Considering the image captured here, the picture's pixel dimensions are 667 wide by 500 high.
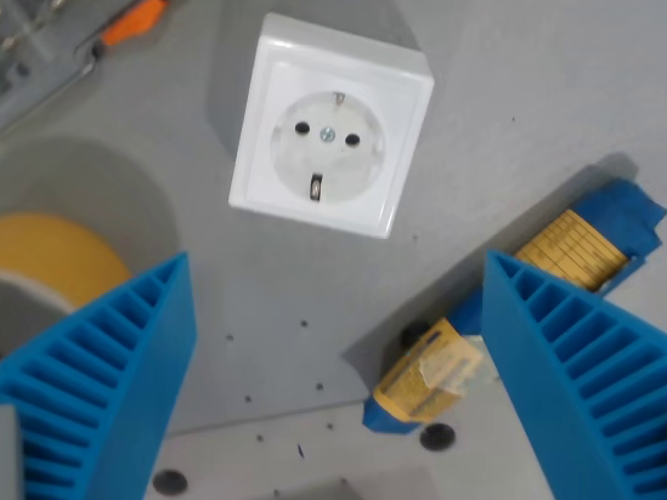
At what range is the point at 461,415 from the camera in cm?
36.6

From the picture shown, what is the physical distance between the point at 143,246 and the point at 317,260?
0.251 ft

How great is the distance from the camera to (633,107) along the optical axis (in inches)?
11.86

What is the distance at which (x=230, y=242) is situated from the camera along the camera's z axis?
32.3cm

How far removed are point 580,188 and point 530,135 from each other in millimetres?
34

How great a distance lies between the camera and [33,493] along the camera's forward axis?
9.1 centimetres

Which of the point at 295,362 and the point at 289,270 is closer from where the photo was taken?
the point at 289,270

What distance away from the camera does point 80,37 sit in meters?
0.27

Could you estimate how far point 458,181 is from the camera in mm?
313

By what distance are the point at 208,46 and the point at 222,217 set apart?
72 mm

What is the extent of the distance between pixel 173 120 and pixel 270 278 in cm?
8.1

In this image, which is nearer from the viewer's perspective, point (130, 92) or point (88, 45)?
point (88, 45)

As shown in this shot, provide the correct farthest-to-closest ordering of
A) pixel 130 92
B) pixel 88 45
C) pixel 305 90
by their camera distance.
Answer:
1. pixel 130 92
2. pixel 88 45
3. pixel 305 90

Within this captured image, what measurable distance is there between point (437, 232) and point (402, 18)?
0.09 m

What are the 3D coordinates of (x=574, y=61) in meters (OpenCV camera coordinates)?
(0.095, -0.074, 0.293)

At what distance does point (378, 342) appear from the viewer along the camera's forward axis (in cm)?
34.7

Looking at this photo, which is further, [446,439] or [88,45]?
[446,439]

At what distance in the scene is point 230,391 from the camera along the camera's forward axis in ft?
1.17

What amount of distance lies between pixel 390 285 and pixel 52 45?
16.9 centimetres

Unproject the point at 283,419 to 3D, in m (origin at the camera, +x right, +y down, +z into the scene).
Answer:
(-0.025, 0.085, 0.366)

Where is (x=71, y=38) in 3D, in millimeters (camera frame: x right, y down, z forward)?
(-94, -76, 266)

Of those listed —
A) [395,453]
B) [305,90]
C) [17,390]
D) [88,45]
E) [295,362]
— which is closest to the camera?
[17,390]

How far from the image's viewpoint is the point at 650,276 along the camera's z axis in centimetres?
33.5
